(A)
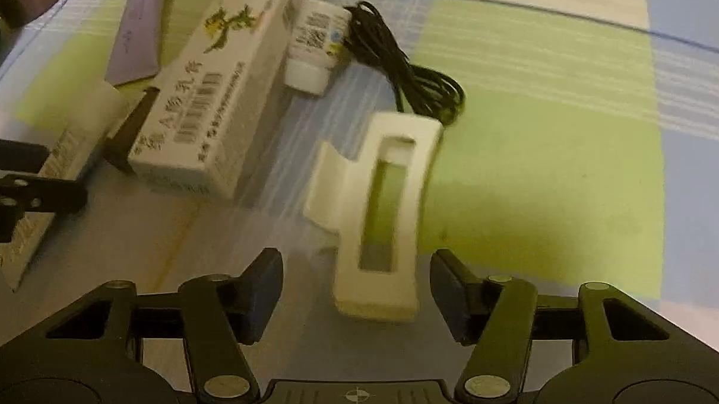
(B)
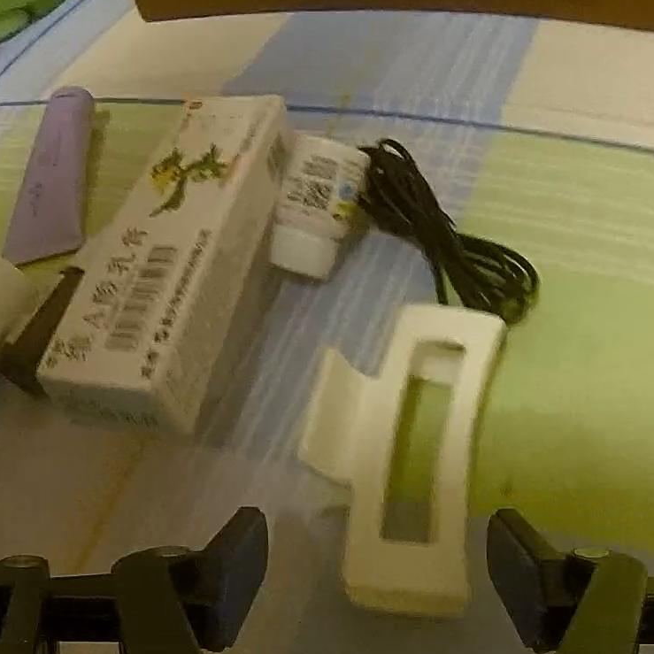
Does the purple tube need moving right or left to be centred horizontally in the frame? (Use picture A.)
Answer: right
